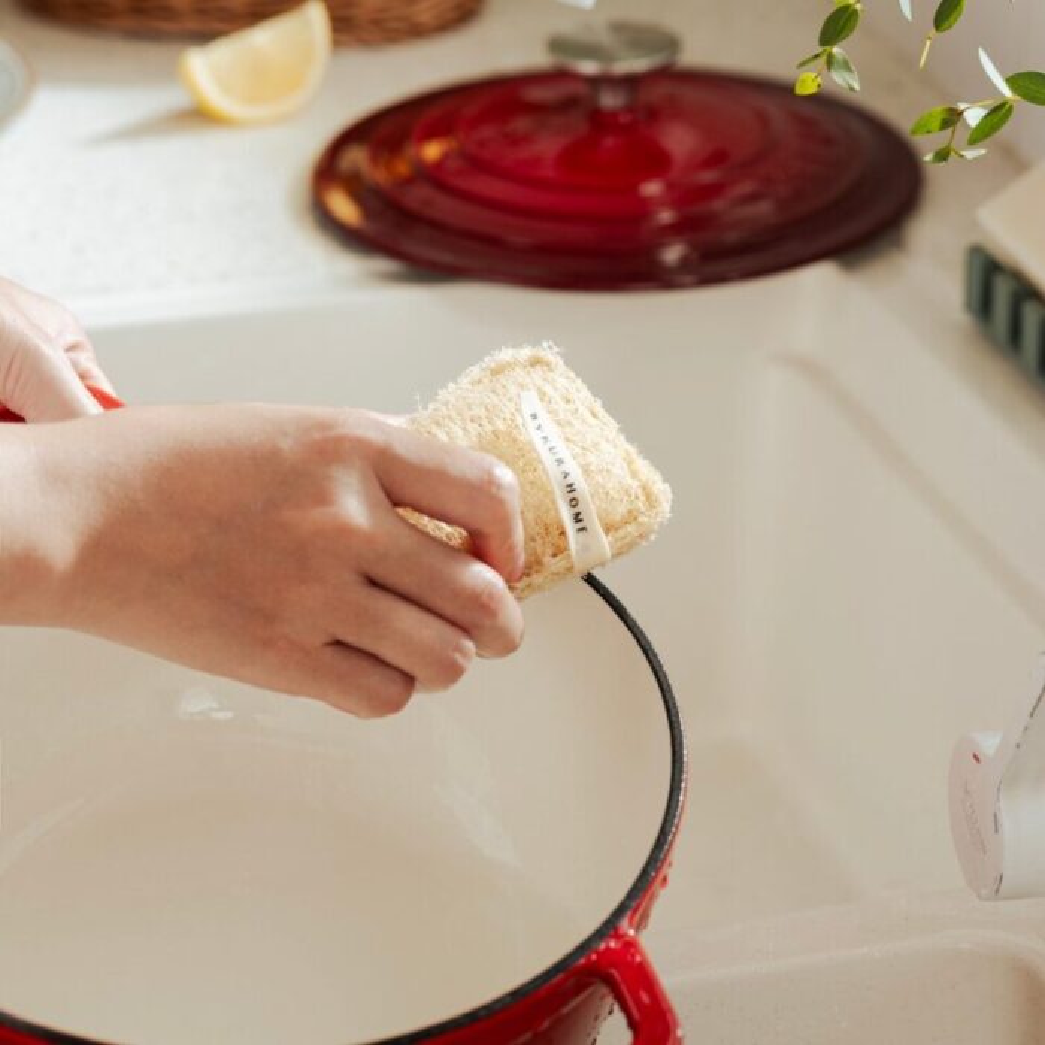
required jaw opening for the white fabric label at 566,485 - 0.8 centimeters
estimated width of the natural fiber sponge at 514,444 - 6.5 centimeters
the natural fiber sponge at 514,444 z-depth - 76.2 centimeters
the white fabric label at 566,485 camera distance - 74.1 centimeters
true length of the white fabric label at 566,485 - 5.0 centimeters
